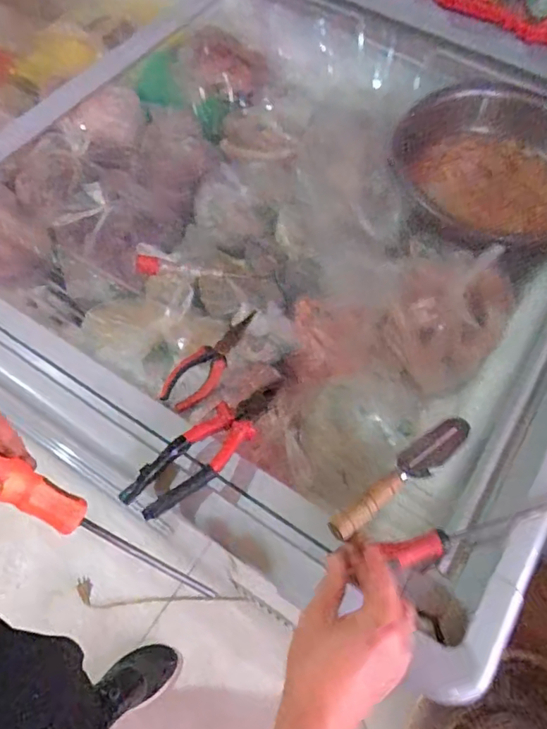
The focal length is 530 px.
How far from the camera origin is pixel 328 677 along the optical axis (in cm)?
37.5

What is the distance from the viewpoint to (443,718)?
1078 mm

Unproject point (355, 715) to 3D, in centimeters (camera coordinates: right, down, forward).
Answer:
(5.8, 24.9, 37.9)

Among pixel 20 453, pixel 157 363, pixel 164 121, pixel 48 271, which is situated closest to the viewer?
pixel 20 453

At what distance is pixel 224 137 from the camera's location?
100.3 cm

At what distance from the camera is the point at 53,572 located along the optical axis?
3.964ft

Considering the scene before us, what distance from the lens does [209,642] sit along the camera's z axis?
1134mm

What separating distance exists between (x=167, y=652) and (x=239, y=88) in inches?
47.43

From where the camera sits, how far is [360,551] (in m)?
0.425

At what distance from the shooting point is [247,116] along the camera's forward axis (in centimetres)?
102.7

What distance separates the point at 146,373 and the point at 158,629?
0.688 metres

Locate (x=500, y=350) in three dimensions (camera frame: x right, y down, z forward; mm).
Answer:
(323, -20, 759)

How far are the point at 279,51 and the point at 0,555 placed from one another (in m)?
1.245

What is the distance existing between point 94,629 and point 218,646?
0.896 feet

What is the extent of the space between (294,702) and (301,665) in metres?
0.023

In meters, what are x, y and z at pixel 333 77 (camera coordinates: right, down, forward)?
(0.120, -0.571, 1.062)

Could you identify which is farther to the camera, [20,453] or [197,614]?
[197,614]

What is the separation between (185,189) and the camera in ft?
3.027

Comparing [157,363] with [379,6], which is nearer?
[157,363]

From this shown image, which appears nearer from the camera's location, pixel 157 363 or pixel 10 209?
pixel 157 363

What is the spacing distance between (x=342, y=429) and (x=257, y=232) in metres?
0.408

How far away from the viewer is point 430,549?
512mm

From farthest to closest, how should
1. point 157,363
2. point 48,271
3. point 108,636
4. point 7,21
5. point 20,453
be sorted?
point 7,21 → point 108,636 → point 48,271 → point 157,363 → point 20,453
